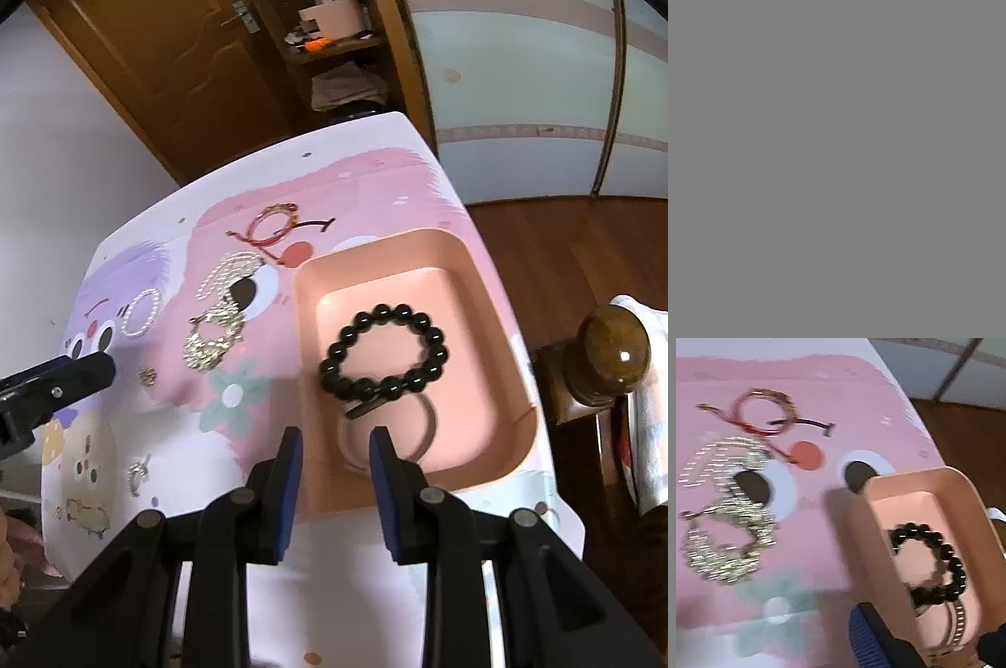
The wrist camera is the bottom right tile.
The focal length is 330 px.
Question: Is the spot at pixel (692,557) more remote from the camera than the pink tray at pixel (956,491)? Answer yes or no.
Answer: No.

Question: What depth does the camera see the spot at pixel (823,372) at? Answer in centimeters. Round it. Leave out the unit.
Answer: 39

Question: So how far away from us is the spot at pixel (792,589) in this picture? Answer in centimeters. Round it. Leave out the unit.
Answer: 25

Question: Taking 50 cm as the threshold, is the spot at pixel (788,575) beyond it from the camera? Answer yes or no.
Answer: No.

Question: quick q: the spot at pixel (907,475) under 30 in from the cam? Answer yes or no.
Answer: Yes.

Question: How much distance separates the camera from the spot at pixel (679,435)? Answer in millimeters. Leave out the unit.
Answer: 280

